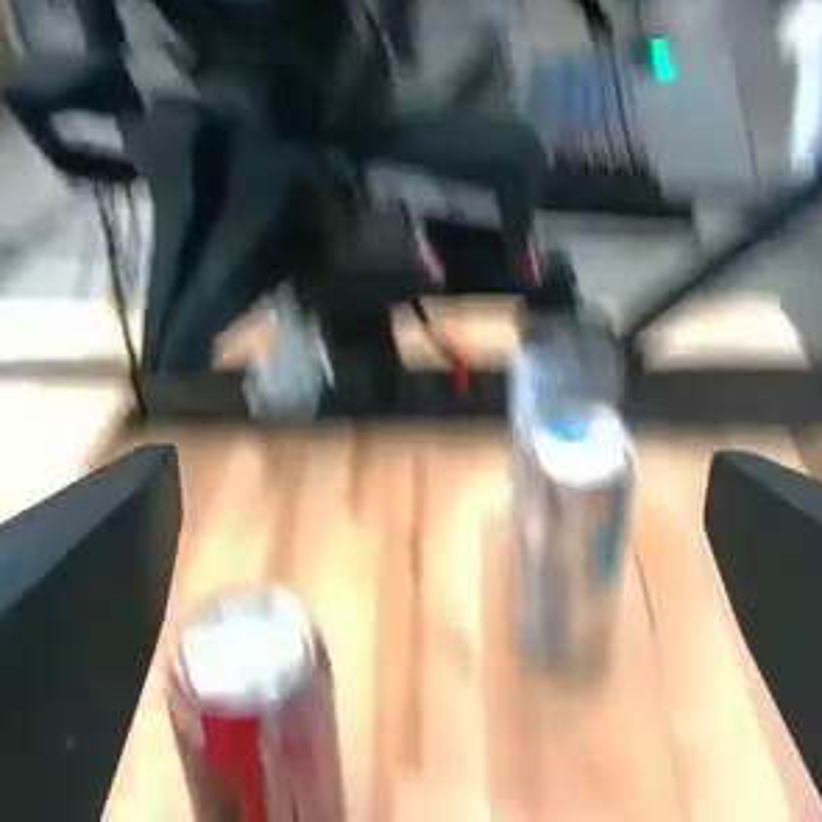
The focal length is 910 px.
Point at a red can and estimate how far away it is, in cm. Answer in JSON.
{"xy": [254, 720], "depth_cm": 32.5}
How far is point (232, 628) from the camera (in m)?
0.35
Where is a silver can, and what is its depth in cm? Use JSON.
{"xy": [575, 450], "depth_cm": 42.5}
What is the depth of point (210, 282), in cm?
27.3
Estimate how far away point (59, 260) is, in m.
3.04
